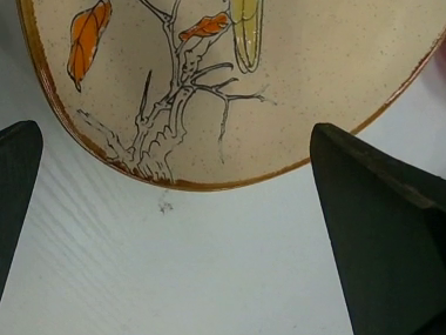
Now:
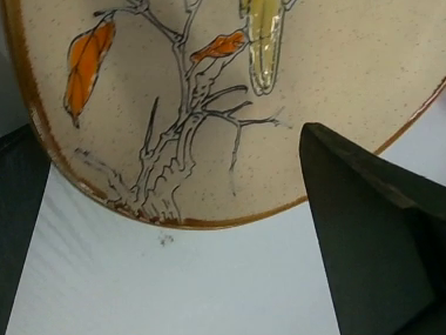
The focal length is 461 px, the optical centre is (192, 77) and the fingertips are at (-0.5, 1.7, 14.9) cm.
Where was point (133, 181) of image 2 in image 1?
[129, 143]
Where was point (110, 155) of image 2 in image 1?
[109, 118]
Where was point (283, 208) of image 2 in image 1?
[269, 176]
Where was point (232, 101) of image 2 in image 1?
[220, 77]
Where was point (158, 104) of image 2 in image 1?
[152, 76]
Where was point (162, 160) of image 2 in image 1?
[156, 127]
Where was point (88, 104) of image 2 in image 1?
[89, 72]
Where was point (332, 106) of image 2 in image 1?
[315, 85]
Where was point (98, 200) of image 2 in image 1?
[97, 156]
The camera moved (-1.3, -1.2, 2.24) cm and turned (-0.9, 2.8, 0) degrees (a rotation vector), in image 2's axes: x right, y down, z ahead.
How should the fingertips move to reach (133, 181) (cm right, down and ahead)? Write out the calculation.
Match in image 1: (129, 143)
Lens distortion: small
Without the rotation = (129, 143) rotated by (0.9, -2.8, 0) degrees = (106, 136)
Disparity in y = 136 - 181 = -45 px
Pixels from centre = 136 - 77 = 59 px
Depth = (focal length × move down - pixels from centre × move ahead) / disparity = (461 × (-1.2) - 59 × 2.24) / (-45) = (-553.2 - 132.16) / (-45) = -685.36 / (-45) = 15.2 cm
Right of the camera = (x - centre x) × depth / focal length = (133 - 192) × 15.2 / 461 = -1.9 cm
Down from the camera = (y - centre y) × depth / focal length = (181 - 77) × 15.2 / 461 = 3.4 cm
Offset = (right, down, depth) - fingertips = (-1.9, 3.4, 15.2) - (-0.5, 1.7, 14.9) = (-1.4, 1.7, 0.3) cm
Between the fingers? maybe
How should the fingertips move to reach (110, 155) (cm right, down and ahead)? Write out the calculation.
Match in image 1: (109, 118)
Lens distortion: small
Without the rotation = (109, 118) rotated by (0.9, -2.8, 0) degrees = (86, 111)
Disparity in y = 111 - 155 = -44 px
Pixels from centre = 111 - 77 = 34 px
Depth = (focal length × move down - pixels from centre × move ahead) / disparity = (461 × (-1.2) - 34 × 2.24) / (-44) = (-553.2 - 76.16) / (-44) = -629.36 / (-44) = 14.3 cm
Right of the camera = (x - centre x) × depth / focal length = (110 - 192) × 14.3 / 461 = -2.5 cm
Down from the camera = (y - centre y) × depth / focal length = (155 - 77) × 14.3 / 461 = 2.4 cm
Offset = (right, down, depth) - fingertips = (-2.5, 2.4, 14.3) - (-0.5, 1.7, 14.9) = (-2.0, 0.7, -0.6) cm
Between the fingers? yes
